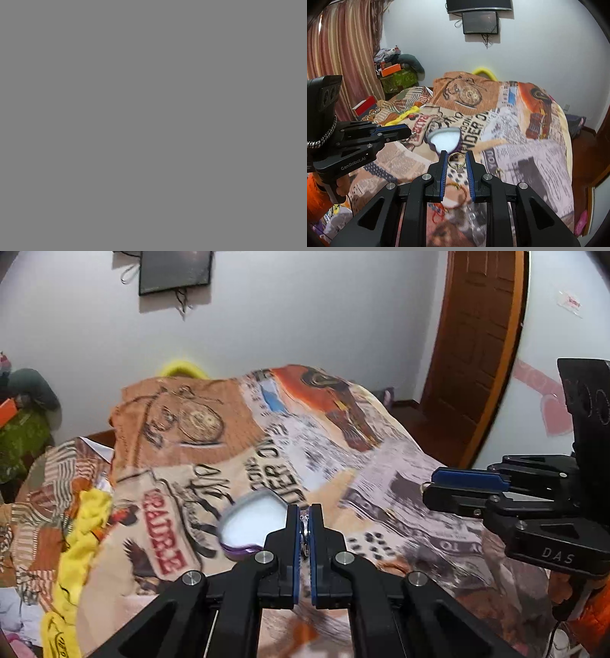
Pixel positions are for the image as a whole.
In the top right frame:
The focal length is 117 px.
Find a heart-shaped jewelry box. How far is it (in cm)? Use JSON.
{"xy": [444, 139], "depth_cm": 32.3}
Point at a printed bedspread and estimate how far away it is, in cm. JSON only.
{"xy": [524, 152], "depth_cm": 26.4}
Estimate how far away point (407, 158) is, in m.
0.309
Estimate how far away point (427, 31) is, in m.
1.179
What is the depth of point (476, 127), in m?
0.382
